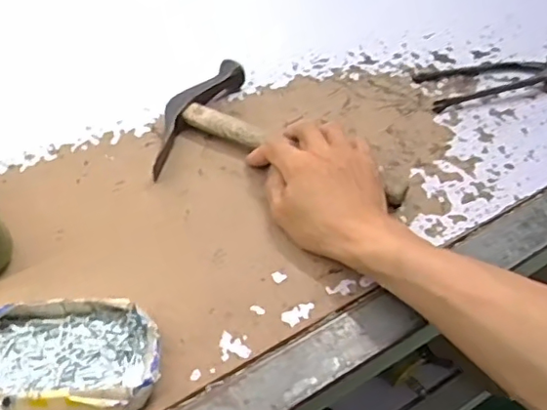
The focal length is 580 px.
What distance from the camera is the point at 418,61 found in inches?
25.28

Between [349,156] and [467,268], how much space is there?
14.4cm

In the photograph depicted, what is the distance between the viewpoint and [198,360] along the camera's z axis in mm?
383

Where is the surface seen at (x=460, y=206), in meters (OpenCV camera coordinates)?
(0.151, 0.002, 0.489)

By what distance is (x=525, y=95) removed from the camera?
1.977 feet

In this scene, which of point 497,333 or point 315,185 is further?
point 315,185

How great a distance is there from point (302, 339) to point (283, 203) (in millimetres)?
109

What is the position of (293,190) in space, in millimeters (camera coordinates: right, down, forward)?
(14, -10, 446)

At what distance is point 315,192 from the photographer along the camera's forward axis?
0.437 metres

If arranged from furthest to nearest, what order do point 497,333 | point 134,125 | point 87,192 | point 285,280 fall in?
point 134,125, point 87,192, point 285,280, point 497,333

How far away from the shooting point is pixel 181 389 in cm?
37.1

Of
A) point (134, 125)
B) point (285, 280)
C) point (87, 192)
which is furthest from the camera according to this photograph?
point (134, 125)

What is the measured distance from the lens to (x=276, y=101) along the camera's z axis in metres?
0.590

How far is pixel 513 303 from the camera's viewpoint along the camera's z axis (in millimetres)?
335

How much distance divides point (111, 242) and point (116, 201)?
0.044 m

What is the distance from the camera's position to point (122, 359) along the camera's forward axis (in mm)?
375

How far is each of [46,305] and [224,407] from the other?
13.8cm

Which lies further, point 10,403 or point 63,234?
point 63,234

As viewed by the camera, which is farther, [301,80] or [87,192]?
[301,80]

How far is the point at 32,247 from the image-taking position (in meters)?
0.453

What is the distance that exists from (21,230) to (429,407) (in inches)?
22.82

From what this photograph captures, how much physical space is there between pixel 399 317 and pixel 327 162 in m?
0.128

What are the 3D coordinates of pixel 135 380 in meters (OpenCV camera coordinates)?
(-0.091, 0.115, 0.368)
